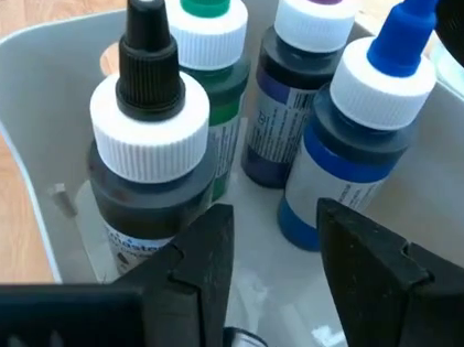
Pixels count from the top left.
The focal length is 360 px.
Operator: Which way is the black-tipped bottle seen at 149,160, left or right of the gripper jaws?
Robot: Left
Operator: Using the camera on my hand, how far up or down is the black-tipped bottle seen at 149,160 from where I point?
Robot: Up: 1.0 inches
